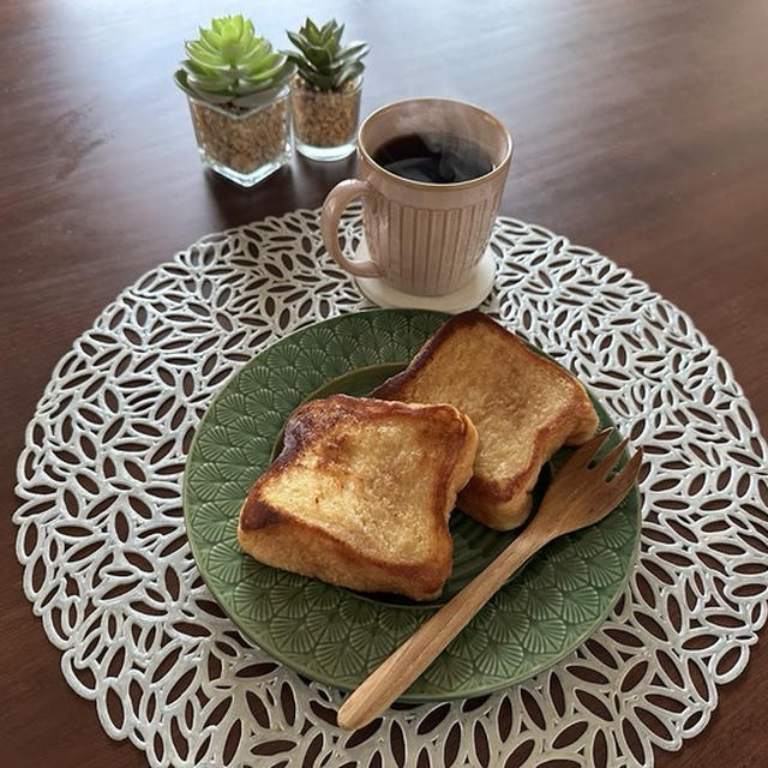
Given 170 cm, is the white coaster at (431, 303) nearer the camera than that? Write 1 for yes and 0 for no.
1
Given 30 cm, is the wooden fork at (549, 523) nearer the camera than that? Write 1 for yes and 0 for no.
0
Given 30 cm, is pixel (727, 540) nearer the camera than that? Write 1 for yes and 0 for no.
0
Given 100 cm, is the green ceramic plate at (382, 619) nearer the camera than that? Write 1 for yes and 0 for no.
1
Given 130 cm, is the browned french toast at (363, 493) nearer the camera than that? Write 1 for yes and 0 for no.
1
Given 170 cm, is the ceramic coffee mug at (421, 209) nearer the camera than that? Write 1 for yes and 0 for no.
1
